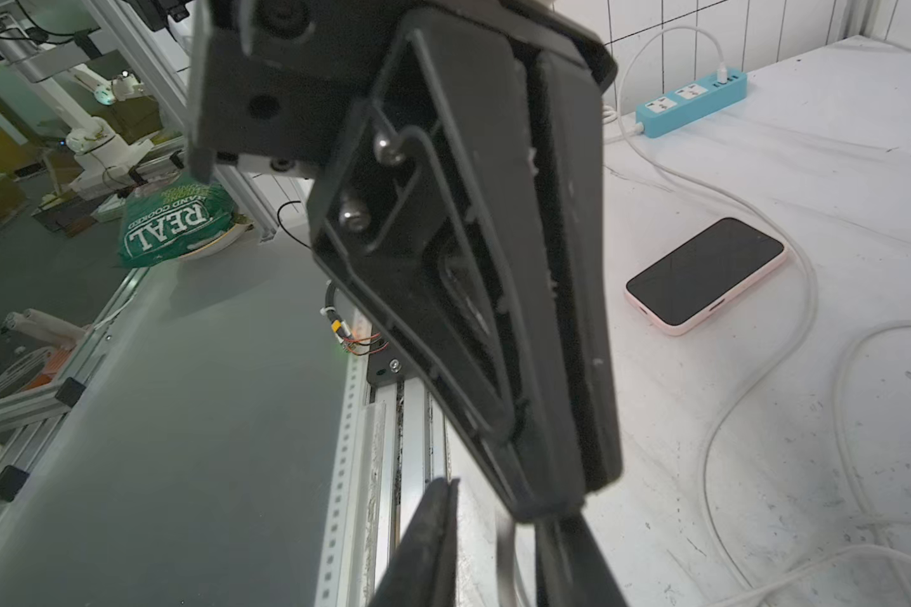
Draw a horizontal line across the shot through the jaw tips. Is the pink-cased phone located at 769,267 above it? Yes.
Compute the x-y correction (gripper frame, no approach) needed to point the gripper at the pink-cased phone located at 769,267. Aligning the claw with the pink-cased phone located at 769,267 in the end effector's frame takes 256 millimeters to the right and 106 millimeters down.
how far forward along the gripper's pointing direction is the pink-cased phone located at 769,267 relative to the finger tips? Only counting the approach direction, the pink-cased phone located at 769,267 is forward of the fingertip plane by 302 millimeters.
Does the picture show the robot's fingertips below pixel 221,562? No.
